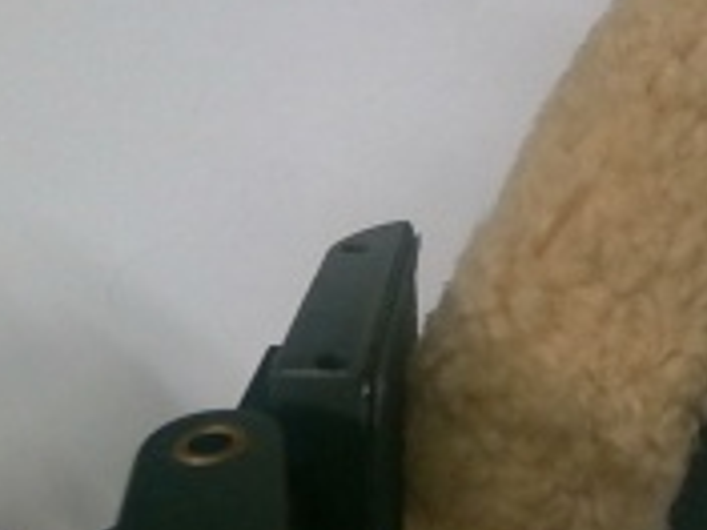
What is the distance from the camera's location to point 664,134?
0.291 feet

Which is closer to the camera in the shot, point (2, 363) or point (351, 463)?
point (351, 463)

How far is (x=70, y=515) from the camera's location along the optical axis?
26.5 centimetres

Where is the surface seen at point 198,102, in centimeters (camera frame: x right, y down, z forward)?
(-4.8, -5.2, 29.0)

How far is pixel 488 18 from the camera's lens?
246mm

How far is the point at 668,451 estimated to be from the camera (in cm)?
8.8

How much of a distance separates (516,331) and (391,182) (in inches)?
6.16

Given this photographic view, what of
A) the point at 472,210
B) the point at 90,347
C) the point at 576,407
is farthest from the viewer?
the point at 90,347

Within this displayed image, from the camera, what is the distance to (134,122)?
30.1 centimetres

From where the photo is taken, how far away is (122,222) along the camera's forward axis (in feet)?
0.95

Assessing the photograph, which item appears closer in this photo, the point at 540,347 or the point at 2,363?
the point at 540,347

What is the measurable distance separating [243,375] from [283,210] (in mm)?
48

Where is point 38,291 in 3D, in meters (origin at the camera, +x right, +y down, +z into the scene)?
(-0.098, 0.008, 0.298)

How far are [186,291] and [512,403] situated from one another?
7.42 inches

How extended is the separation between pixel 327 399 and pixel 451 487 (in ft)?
0.09

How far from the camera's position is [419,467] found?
0.10m

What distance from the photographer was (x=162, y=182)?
0.29 m
